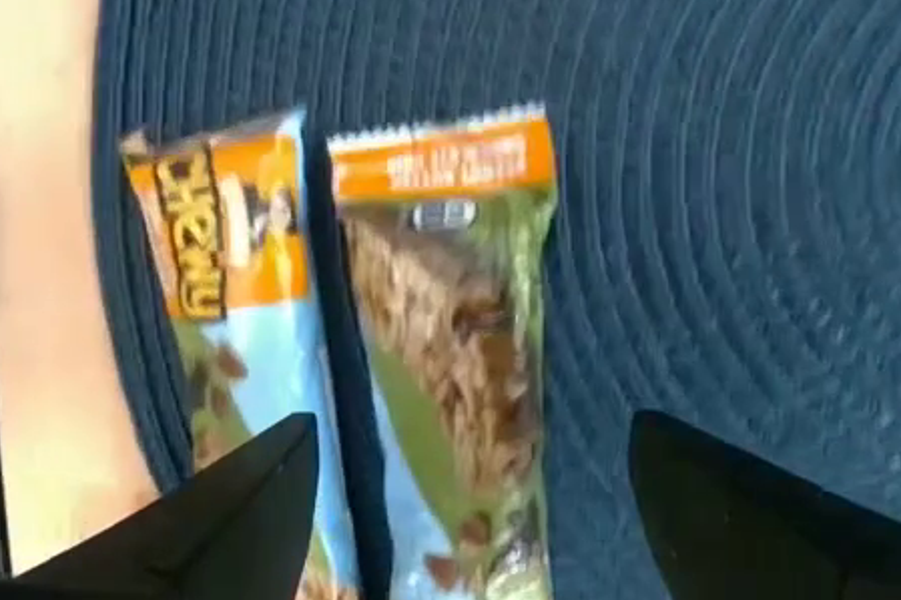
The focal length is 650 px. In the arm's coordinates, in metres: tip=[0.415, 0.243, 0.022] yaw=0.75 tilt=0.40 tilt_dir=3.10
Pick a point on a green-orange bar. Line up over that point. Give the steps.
Green-orange bar: at (454, 344)
Going straight down, the gripper lands at: (487, 421)
Gap right in the image ≈ -0.006 m
Gap up in the image ≈ 0.014 m
Image right, in the arm's axes = (cos(yaw), sin(yaw)) = (cos(0.75), sin(0.75)) = (0.732, 0.682)
Image up, in the arm's axes = (-sin(yaw), cos(yaw)) = (-0.682, 0.732)
Move = gap right × image right + gap up × image up = -0.006 × (0.732, 0.682) + 0.014 × (-0.682, 0.732) = (-0.014, 0.006) m
Target = tip + move = (0.415, 0.243) + (-0.014, 0.006) = (0.401, 0.249) m
Length of the move = √((-0.014)² + 0.006²) = 0.015 m
Lined up before the move (within 0.02 m)? 0.015 < 0.02, so yes
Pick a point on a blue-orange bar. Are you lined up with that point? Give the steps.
Blue-orange bar: at (225, 306)
Going straight down, the gripper lands at: (487, 421)
Gap right in the image ≈ -0.050 m
Gap up in the image ≈ 0.020 m
Image right, in the arm's axes = (cos(yaw), sin(yaw)) = (cos(0.75), sin(0.75)) = (0.732, 0.682)
Image up, in the arm's axes = (-sin(yaw), cos(yaw)) = (-0.682, 0.732)
Move = gap right × image right + gap up × image up = -0.050 × (0.732, 0.682) + 0.020 × (-0.682, 0.732) = (-0.050, -0.019) m
Target = tip + move = (0.415, 0.243) + (-0.050, -0.019) = (0.365, 0.224) m
Length of the move = √((-0.050)² + (-0.019)²) = 0.053 m
Lined up (within 0.02 m)? 0.053 ≥ 0.02, so no
